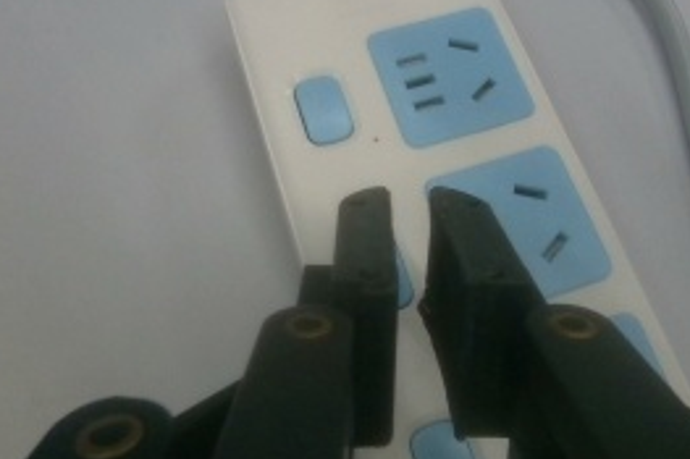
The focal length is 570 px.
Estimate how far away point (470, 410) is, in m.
0.077
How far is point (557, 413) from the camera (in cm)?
6.0
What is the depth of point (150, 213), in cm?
15.8
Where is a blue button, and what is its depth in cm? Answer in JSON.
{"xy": [318, 95], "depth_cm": 14.0}
